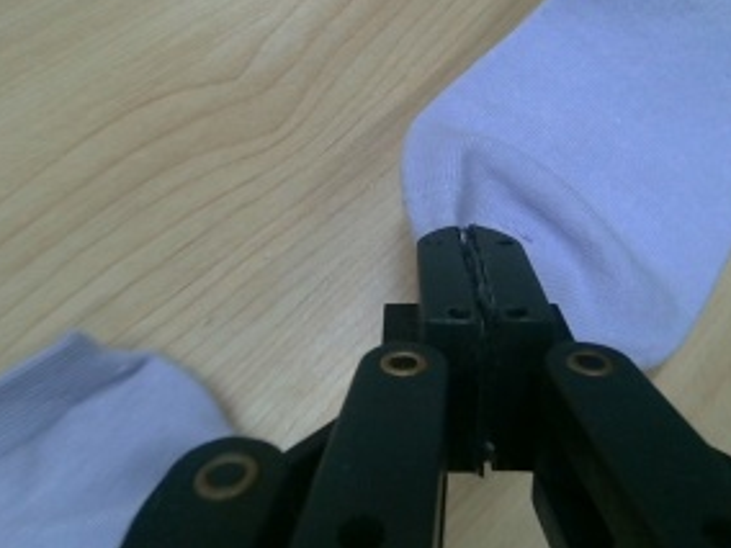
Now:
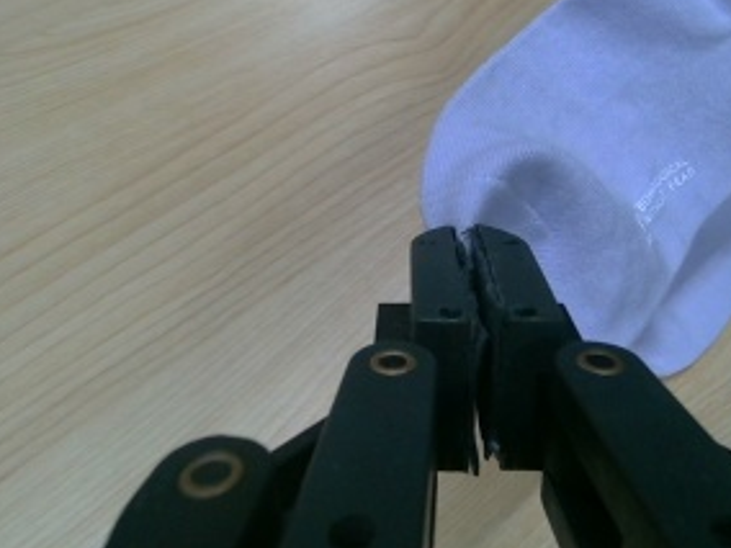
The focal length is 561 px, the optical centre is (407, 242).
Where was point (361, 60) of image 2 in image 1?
[153, 122]
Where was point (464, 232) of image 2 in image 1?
moved
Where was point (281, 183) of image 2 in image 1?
[11, 348]
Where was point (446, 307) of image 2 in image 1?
on the gripper
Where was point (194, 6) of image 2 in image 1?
out of view
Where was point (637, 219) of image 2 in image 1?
moved
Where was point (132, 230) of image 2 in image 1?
out of view
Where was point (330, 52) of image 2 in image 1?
[107, 112]
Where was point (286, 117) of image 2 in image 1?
[30, 228]
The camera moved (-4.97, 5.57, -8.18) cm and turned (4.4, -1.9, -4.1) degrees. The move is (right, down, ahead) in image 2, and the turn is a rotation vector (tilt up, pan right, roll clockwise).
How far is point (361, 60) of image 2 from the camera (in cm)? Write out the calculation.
Match in image 1: (153, 122)
Lens distortion: small
Without the rotation = (153, 122) rotated by (-4.4, 1.9, 4.1) degrees = (186, 151)
Shift in x = 186 − 361 = -175 px
Pixels from centre = 186 − 407 = -221 px
Depth = (focal length × move right − pixels from centre × move ahead) / shift = (561 × (-4.97) − (-221) × (-8.18)) / (-175) = (-2788.17 − 1807.78) / (-175) = -4595.95 / (-175) = 26.3 cm
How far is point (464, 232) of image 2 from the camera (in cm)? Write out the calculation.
Match in image 1: it moved, so can't triangulate
Depth by eye ≈ 10.8 cm
